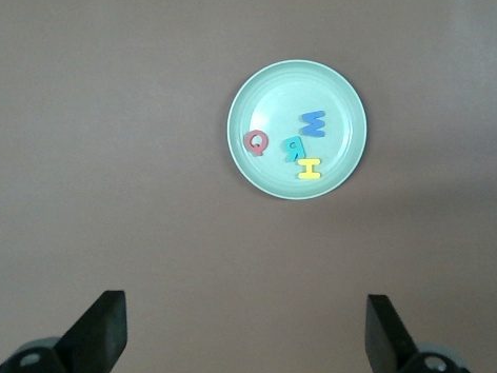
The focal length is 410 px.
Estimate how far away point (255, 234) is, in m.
0.624
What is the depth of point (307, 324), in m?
0.633
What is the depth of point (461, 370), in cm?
10.4
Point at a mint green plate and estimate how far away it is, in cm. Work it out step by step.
Position in the image: (286, 90)
Opposite edges: (296, 60), (296, 199)
Size in pixels = 199 - 60 = 139 px
Actual size: about 20.0 cm
Distance from the camera = focal length * actual size / size in pixels = 410 * 20.0 / 139 = 59.0 cm
